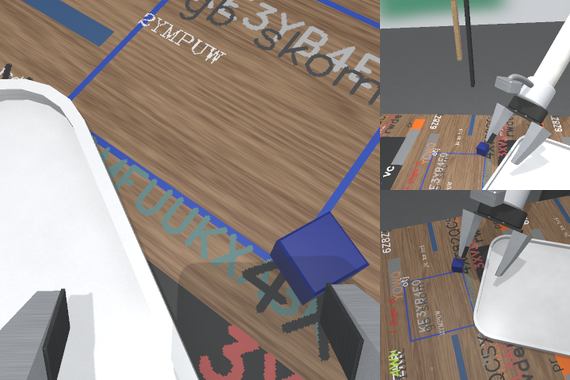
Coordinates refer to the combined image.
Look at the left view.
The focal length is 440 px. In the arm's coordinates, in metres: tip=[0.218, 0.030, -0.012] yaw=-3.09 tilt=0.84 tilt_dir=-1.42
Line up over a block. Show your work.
Block: pixel (317, 257)
Spot straight below the gripper: (198, 314)
Gap right in the image ≈ 0.045 m
Gap up in the image ≈ 0.016 m
Image right, in the arm's axes = (cos(yaw), sin(yaw)) = (cos(-3.09), sin(-3.09)) = (-0.999, -0.052)
Image up, in the arm's axes = (-sin(yaw), cos(yaw)) = (0.052, -0.999)
Move = gap right × image right + gap up × image up = 0.045 × (-0.999, -0.052) + 0.016 × (0.052, -0.999) = (-0.044, -0.018) m
New position = tip + move = (0.218, 0.030) + (-0.044, -0.018) = (0.174, 0.012) m
Length of the move = √((-0.044)² + (-0.018)²) = 0.048 m
Lined up to begin with (within 0.02 m)? 0.048 ≥ 0.02, so no
